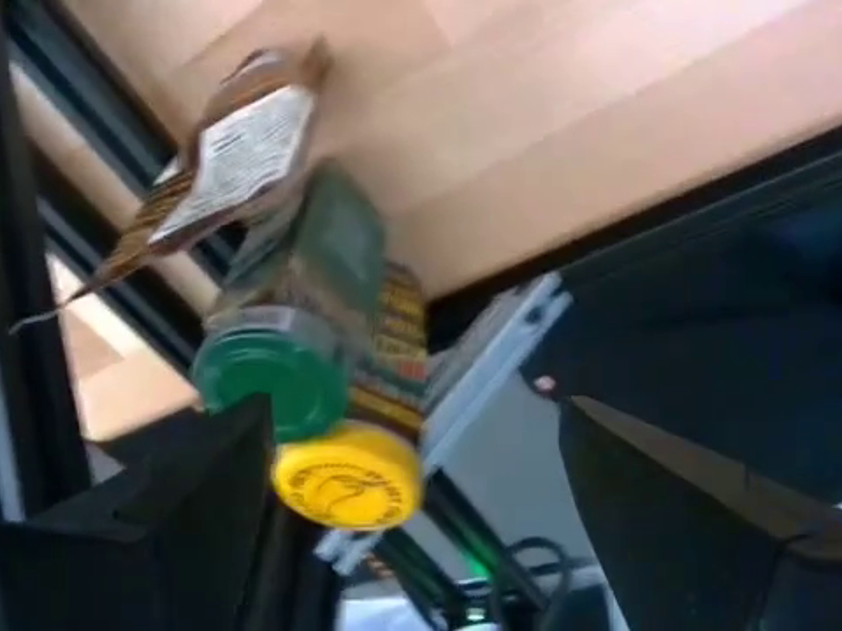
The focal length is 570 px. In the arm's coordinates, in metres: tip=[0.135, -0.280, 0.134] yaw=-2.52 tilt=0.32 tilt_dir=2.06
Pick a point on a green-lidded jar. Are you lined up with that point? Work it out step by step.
Green-lidded jar: at (289, 322)
Going straight down, the gripper lands at: (394, 144)
Gap right in the picture ≈ -0.030 m
Gap up in the picture ≈ -0.016 m
Picture right, in the arm's axes = (cos(yaw), sin(yaw)) = (cos(-2.52), sin(-2.52)) = (-0.813, -0.582)
Picture up, in the arm's axes = (-sin(yaw), cos(yaw)) = (0.582, -0.813)
Move = gap right * picture right + gap up * picture up = -0.030 * (-0.813, -0.582) + (-0.016) * (0.582, -0.813) = (0.015, 0.030) m
Goal = tip + move = (0.135, -0.280) + (0.015, 0.030) = (0.150, -0.250) m
Distance to move = sqrt(0.015^2 + 0.030^2) = 0.034 m
Lined up (within 0.02 m)? 0.034 >= 0.02, so no
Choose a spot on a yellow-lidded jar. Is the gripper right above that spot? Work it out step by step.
Yellow-lidded jar: at (343, 473)
Going straight down, the gripper lands at: (394, 144)
Gap right in the picture ≈ -0.015 m
Gap up in the picture ≈ -0.063 m
Picture right, in the arm's axes = (cos(yaw), sin(yaw)) = (cos(-2.52), sin(-2.52)) = (-0.813, -0.582)
Picture up, in the arm's axes = (-sin(yaw), cos(yaw)) = (0.582, -0.813)
Move = gap right * picture right + gap up * picture up = -0.015 * (-0.813, -0.582) + (-0.063) * (0.582, -0.813) = (-0.024, 0.060) m
Goal = tip + move = (0.135, -0.280) + (-0.024, 0.060) = (0.111, -0.220) m
Distance to move = sqrt((-0.024)^2 + 0.060^2) = 0.065 m
Lined up (within 0.02 m)? 0.065 >= 0.02, so no
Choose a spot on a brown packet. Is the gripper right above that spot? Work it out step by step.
Brown packet: at (278, 69)
Going straight down, the gripper lands at: (394, 144)
Gap right in the picture ≈ -0.039 m
Gap up in the picture ≈ 0.034 m
Picture right, in the arm's axes = (cos(yaw), sin(yaw)) = (cos(-2.52), sin(-2.52)) = (-0.813, -0.582)
Picture up, in the arm's axes = (-sin(yaw), cos(yaw)) = (0.582, -0.813)
Move = gap right * picture right + gap up * picture up = -0.039 * (-0.813, -0.582) + 0.034 * (0.582, -0.813) = (0.051, -0.005) m
Goal = tip + move = (0.135, -0.280) + (0.051, -0.005) = (0.186, -0.285) m
Distance to move = sqrt(0.051^2 + (-0.005)^2) = 0.051 m
Lined up (within 0.02 m)? 0.051 >= 0.02, so no
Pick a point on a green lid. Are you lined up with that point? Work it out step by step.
Green lid: at (254, 361)
Going straight down, the gripper lands at: (394, 144)
Gap right in the picture ≈ -0.039 m
Gap up in the picture ≈ -0.024 m
Picture right, in the arm's axes = (cos(yaw), sin(yaw)) = (cos(-2.52), sin(-2.52)) = (-0.813, -0.582)
Picture up, in the arm's axes = (-sin(yaw), cos(yaw)) = (0.582, -0.813)
Move = gap right * picture right + gap up * picture up = -0.039 * (-0.813, -0.582) + (-0.024) * (0.582, -0.813) = (0.018, 0.042) m
Goal = tip + move = (0.135, -0.280) + (0.018, 0.042) = (0.153, -0.238) m
Distance to move = sqrt(0.018^2 + 0.042^2) = 0.046 m
Lined up (within 0.02 m)? 0.046 >= 0.02, so no
